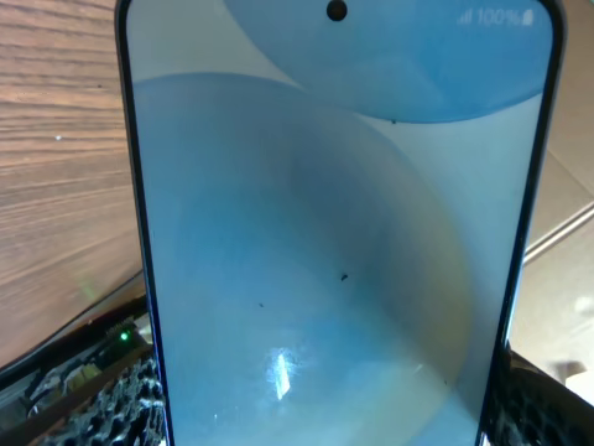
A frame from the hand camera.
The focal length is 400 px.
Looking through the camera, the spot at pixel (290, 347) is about 8.7 centimetres away.
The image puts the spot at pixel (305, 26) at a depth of 6.7 centimetres.
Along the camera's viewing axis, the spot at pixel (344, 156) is 7.3 centimetres out.
